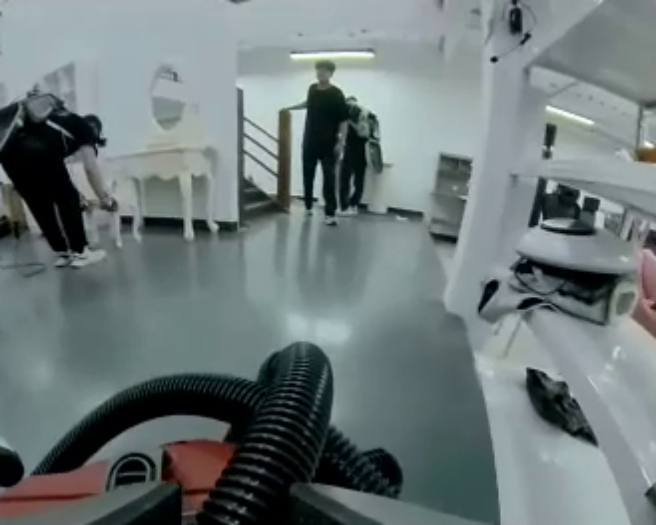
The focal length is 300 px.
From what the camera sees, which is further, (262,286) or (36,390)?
(262,286)

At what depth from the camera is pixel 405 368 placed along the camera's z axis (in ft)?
3.451

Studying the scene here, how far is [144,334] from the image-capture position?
3.299 ft

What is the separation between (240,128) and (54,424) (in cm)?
272.9

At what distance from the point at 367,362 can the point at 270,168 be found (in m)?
3.671

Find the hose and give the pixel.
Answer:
(258, 454)

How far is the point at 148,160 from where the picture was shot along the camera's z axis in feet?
7.493

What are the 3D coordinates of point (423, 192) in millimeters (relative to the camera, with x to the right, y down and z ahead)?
(1489, -1090, 4910)

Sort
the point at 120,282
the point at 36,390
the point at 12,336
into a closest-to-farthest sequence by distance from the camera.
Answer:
the point at 36,390 < the point at 12,336 < the point at 120,282

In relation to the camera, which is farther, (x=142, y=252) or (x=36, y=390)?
(x=142, y=252)

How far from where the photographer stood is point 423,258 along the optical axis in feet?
8.509

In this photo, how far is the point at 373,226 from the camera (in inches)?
149.33

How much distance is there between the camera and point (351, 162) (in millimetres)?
3994

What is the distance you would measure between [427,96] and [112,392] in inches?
205.52

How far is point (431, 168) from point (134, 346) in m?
4.813

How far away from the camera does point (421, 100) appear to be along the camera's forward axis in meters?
4.543

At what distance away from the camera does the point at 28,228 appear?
2592mm

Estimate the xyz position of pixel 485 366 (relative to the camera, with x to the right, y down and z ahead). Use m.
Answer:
(0.755, 0.443, 1.359)
